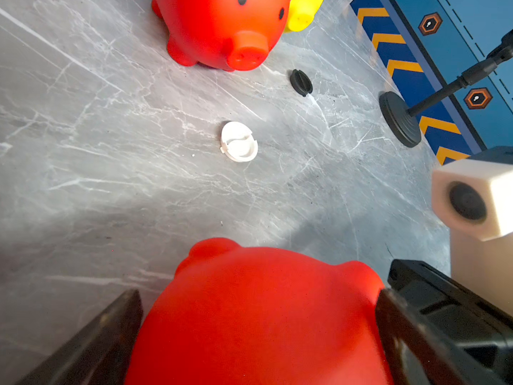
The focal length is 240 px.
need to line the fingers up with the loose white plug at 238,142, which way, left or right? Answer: left
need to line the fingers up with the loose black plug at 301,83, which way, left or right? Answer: right
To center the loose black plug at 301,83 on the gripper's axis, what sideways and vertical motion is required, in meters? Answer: The gripper should go 0.053 meters right and 0.039 meters up.
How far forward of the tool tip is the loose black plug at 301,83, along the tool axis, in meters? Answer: Looks like 0.260 meters.
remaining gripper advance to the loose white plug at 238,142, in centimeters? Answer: 13.0 centimeters.
